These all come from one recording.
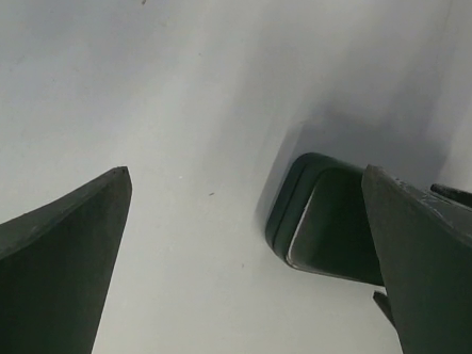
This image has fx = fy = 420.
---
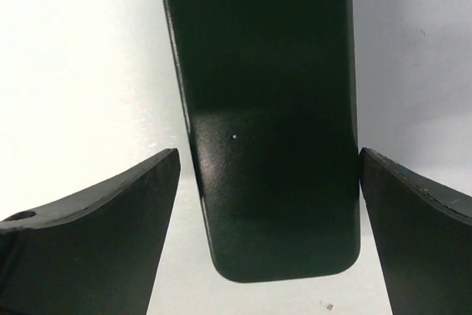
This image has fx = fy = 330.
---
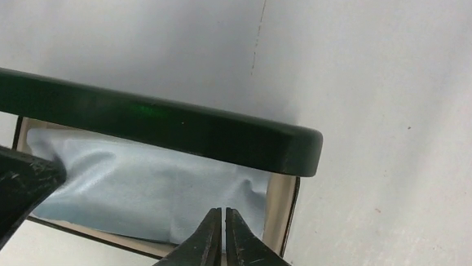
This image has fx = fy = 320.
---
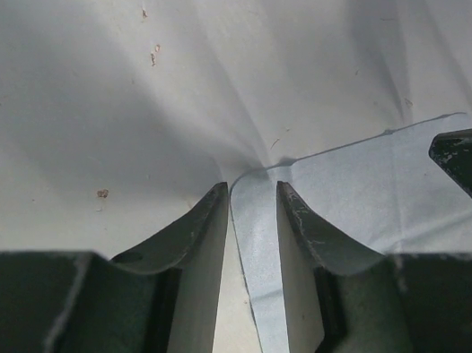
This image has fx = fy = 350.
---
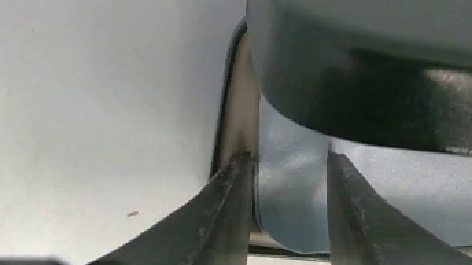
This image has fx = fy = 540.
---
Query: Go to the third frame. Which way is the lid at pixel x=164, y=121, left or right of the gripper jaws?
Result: left
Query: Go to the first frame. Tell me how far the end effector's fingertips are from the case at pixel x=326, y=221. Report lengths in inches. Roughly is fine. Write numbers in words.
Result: five inches
